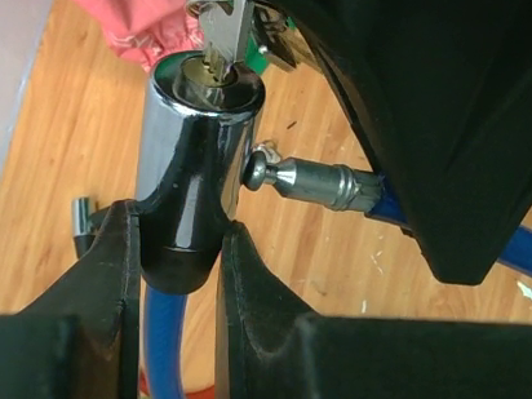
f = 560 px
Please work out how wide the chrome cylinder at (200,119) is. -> about 0.023 m
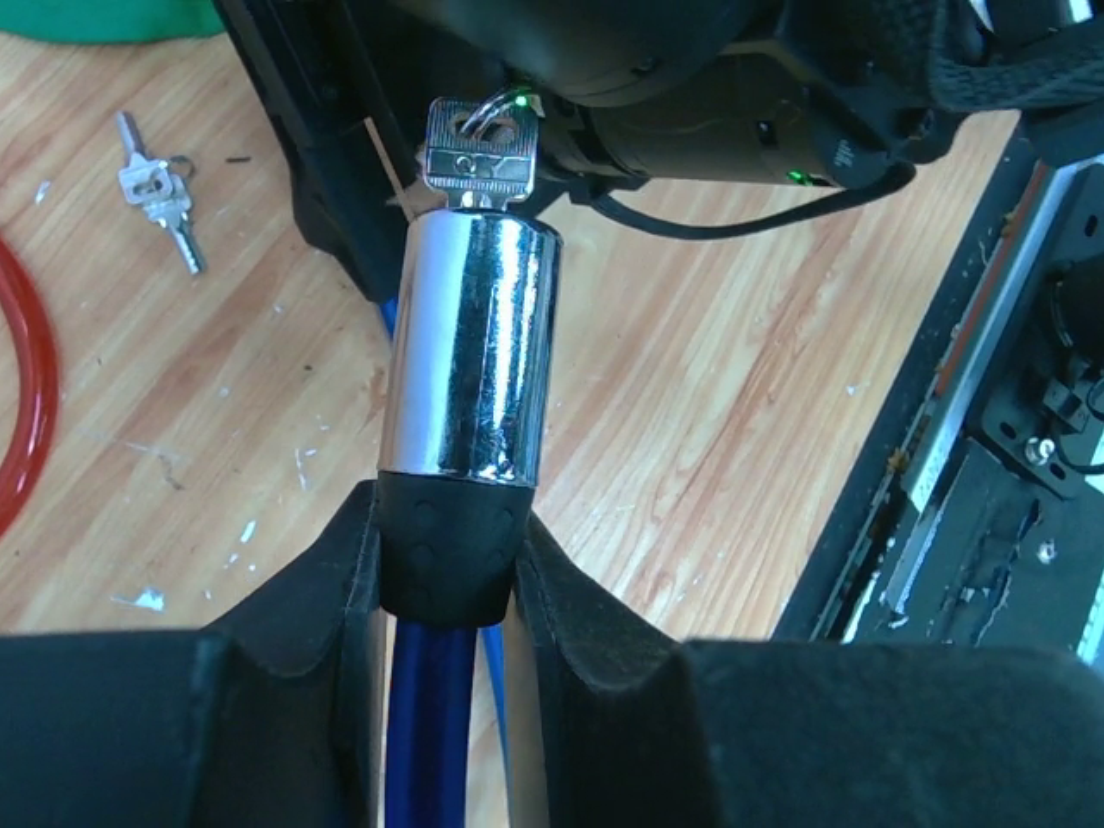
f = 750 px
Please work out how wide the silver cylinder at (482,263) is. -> about 0.022 m
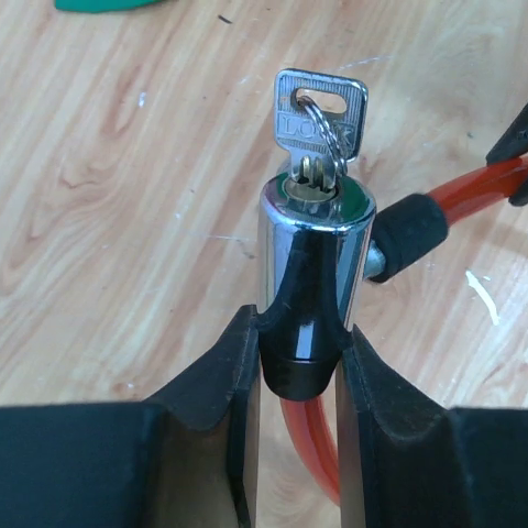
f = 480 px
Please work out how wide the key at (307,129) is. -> about 0.018 m
